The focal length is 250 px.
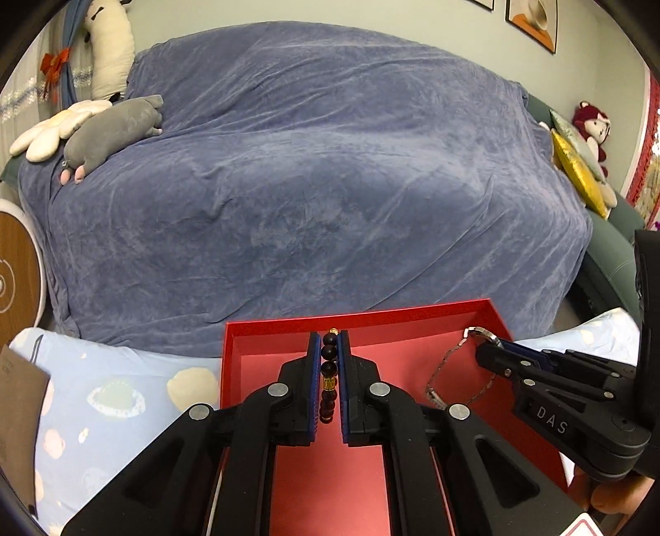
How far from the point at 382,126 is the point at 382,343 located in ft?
2.586

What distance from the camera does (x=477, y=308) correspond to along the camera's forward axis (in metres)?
0.225

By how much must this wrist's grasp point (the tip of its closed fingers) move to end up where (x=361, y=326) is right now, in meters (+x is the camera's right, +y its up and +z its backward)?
(0.025, -0.006, -0.076)

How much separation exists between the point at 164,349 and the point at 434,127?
120.7 cm

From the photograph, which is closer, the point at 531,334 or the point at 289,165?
the point at 289,165

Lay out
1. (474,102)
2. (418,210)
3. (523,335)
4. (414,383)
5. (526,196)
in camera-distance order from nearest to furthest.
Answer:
1. (414,383)
2. (418,210)
3. (526,196)
4. (523,335)
5. (474,102)

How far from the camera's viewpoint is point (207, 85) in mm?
725

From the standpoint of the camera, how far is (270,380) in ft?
0.634

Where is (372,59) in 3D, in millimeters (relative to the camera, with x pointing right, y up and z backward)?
(158, 843, -711)

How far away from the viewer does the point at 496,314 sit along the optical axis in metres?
0.208

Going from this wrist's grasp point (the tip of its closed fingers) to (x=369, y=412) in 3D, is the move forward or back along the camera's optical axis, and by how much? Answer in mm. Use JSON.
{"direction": "back", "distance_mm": 60}

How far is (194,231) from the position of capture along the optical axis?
54.7cm

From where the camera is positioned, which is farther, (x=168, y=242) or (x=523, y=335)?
(x=523, y=335)

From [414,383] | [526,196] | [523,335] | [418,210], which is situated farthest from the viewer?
[523,335]

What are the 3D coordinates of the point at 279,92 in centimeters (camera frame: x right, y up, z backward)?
(-17.7, 63.5, -70.2)

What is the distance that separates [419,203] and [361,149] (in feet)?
0.691

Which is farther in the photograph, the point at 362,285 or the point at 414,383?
the point at 362,285

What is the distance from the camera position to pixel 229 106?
0.718 m

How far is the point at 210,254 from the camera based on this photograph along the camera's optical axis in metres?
0.585

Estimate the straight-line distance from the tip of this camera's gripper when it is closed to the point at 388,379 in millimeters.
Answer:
105

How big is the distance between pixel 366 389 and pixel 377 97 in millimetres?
961

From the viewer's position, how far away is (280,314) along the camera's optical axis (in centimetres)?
66.5

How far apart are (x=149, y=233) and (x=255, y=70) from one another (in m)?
0.695

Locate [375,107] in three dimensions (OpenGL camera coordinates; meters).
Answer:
(0.155, 0.597, -0.747)

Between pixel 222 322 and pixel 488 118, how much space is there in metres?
1.323

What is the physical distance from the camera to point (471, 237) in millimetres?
615

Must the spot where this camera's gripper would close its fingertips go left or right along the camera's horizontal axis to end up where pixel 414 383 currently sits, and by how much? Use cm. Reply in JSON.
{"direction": "right", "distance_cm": 7.4}
